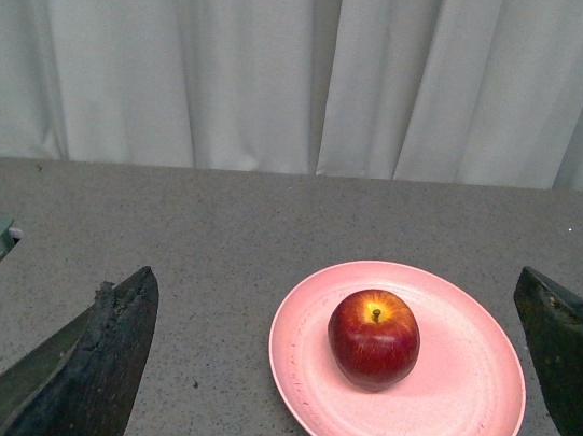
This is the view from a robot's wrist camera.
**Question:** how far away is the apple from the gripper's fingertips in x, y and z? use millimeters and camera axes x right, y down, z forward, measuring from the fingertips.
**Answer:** (55, 87, 245)

